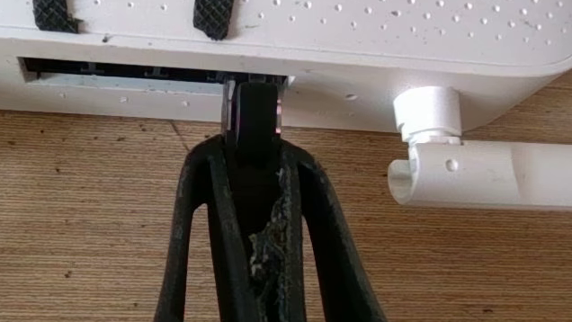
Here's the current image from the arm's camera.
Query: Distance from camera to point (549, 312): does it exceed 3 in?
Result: Yes.
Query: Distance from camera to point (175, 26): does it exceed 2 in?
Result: Yes.
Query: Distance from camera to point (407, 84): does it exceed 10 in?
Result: No.
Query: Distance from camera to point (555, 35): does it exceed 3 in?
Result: Yes.
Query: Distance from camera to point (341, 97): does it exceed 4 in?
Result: Yes.
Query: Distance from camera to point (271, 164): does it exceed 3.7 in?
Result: Yes.
